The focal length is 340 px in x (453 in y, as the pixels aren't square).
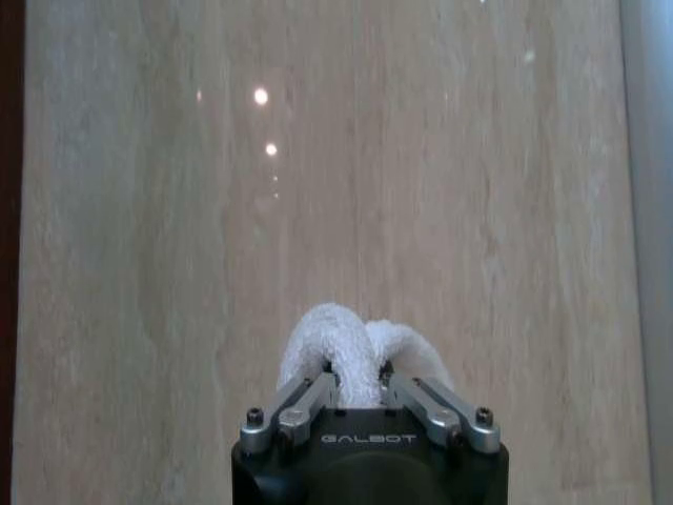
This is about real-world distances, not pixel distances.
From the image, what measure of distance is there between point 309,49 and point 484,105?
0.157 meters

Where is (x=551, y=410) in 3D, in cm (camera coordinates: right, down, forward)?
(18.0, 9.9, 29.1)

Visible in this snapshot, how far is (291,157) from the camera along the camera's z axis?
0.931 ft

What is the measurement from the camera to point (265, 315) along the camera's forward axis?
27.3 cm

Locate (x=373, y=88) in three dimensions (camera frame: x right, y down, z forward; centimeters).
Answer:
(2.8, -10.8, 29.4)

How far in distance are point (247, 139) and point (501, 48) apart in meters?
0.232

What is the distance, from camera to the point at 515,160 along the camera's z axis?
0.302 m

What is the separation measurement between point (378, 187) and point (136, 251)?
0.198 meters

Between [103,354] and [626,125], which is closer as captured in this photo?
[103,354]

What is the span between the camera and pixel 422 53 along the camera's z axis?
30.0 centimetres

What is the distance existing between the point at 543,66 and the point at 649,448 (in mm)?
265

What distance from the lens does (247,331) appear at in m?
0.271

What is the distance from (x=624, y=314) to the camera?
301mm

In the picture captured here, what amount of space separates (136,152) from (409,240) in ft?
0.750

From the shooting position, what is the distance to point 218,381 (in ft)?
0.876

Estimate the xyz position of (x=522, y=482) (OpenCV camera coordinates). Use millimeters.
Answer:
(151, 141, 283)

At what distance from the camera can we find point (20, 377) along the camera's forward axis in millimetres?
255

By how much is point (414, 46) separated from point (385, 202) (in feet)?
0.352

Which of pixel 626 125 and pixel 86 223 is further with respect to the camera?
pixel 626 125

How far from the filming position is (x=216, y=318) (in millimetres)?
270
